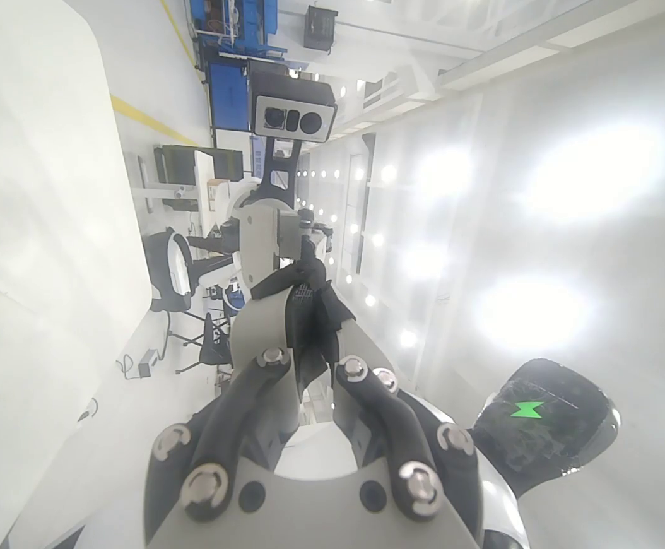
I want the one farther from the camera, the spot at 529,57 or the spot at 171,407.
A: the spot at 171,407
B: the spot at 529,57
B: the spot at 529,57
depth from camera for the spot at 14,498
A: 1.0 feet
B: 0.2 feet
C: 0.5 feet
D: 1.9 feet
A: 1.0 feet
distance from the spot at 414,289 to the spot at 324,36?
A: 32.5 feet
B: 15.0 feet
B: 15.0 feet
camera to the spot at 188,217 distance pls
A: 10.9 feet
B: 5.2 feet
A: 10.9 feet
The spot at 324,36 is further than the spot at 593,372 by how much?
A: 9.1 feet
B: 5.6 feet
B: 5.6 feet
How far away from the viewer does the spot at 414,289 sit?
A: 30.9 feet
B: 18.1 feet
B: 18.1 feet
